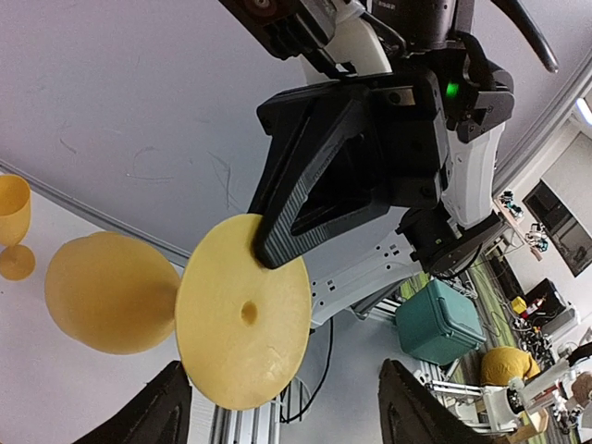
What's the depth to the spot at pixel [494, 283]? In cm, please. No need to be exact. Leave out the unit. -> 377
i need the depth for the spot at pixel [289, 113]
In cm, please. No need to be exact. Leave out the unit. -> 15
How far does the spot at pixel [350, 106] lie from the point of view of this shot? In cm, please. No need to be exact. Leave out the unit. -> 13
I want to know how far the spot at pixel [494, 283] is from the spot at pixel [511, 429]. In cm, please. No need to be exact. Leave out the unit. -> 387
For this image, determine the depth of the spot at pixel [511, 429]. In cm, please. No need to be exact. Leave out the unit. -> 65
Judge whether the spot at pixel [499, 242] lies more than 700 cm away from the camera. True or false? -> False
